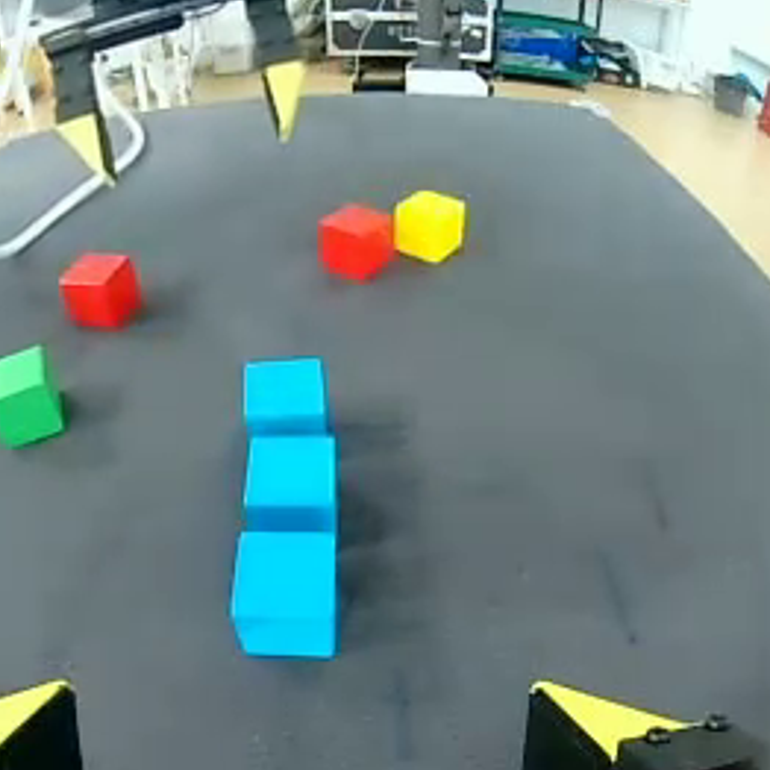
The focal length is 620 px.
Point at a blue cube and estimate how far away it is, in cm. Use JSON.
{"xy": [283, 612], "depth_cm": 17.5}
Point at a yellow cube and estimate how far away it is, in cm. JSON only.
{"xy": [433, 218], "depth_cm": 32.6}
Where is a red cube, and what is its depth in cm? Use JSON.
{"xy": [101, 289], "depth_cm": 29.7}
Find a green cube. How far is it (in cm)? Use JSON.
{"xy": [22, 380], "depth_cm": 24.9}
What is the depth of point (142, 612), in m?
0.21
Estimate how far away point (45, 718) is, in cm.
8.5
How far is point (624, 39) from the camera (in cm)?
316.2
